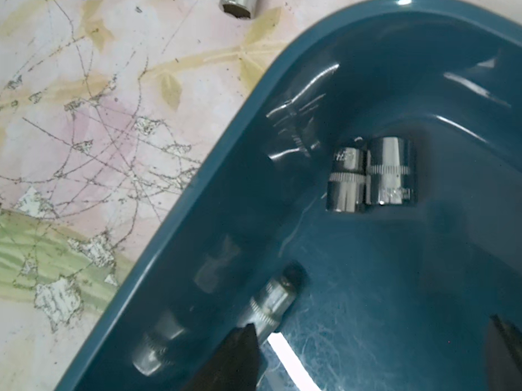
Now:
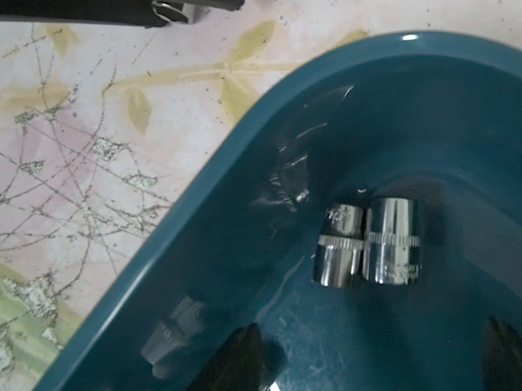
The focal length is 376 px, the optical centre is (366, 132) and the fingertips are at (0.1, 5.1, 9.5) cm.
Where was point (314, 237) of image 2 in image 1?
[325, 176]
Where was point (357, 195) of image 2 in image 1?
[357, 141]
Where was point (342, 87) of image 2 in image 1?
[338, 44]
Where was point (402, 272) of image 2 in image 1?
[397, 194]
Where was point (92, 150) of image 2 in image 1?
[134, 127]
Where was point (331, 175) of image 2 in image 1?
[336, 127]
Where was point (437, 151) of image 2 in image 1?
[423, 101]
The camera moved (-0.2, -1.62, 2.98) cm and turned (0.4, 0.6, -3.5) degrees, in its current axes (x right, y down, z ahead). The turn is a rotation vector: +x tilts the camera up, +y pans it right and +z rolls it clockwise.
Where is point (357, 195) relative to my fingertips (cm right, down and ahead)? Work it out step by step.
Same point in image 1: (357, 141)
Lens distortion: small, but non-square pixels can throw off triangulation
Estimated depth ≈ 13.5 cm
Right of the camera ≈ -0.3 cm
Down from the camera ≈ 2.1 cm
Offset = (right, down, depth) - fingertips = (-0.3, 2.1, 13.5) - (0.1, 5.1, 9.5) = (-0.4, -3.0, 4.0) cm
Between the fingers? no
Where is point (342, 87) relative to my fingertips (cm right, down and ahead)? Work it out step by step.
Same point in image 1: (338, 44)
Lens distortion: small, but non-square pixels can throw off triangulation
Estimated depth ≈ 8.8 cm
Right of the camera = (x - centre x) * depth / focal length = (342 - 366) * 8.8 / 376 = -0.6 cm
Down from the camera = (y - centre y) * depth / focal length = (87 - 132) * 8.8 / 376 = -1.1 cm
Offset = (right, down, depth) - fingertips = (-0.6, -1.1, 8.8) - (0.1, 5.1, 9.5) = (-0.7, -6.2, -0.7) cm
Between the fingers? no
